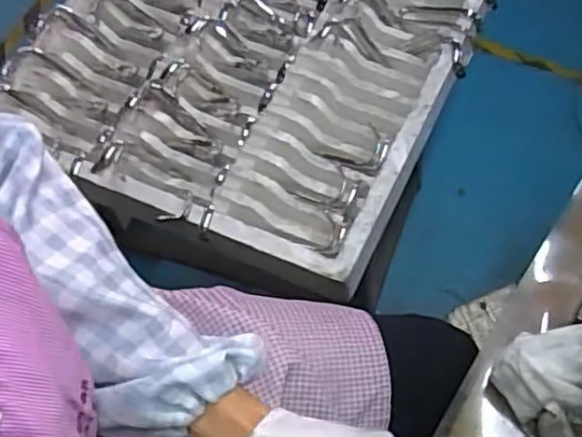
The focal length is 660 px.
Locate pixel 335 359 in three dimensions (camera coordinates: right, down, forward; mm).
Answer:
(40, 126, 581)

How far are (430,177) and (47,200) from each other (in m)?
1.27

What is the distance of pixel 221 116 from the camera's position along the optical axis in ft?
3.07

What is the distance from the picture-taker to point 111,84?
99.6cm

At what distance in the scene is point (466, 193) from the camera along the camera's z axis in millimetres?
1517

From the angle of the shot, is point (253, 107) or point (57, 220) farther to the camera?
point (253, 107)

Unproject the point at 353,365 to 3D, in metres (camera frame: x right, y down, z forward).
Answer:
(0.056, 0.132, 0.582)

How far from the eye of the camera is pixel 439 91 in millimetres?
916

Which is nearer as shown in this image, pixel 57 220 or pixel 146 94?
pixel 57 220

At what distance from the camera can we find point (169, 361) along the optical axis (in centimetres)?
36.3

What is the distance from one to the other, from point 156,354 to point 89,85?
28.35 inches

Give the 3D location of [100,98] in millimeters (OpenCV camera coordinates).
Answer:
(-269, -169, 1001)

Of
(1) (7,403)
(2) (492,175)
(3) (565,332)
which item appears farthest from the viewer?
(2) (492,175)

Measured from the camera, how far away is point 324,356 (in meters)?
0.58

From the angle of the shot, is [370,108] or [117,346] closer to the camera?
[117,346]

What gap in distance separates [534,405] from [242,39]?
735mm

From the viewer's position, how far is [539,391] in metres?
0.42

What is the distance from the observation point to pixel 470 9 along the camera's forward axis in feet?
3.19

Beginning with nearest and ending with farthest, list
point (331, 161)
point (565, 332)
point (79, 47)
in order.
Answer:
point (565, 332)
point (331, 161)
point (79, 47)

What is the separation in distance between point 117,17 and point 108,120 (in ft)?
0.60

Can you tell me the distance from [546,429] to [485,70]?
1285 millimetres

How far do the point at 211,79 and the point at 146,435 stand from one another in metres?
0.67

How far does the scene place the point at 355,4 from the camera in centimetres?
97.3
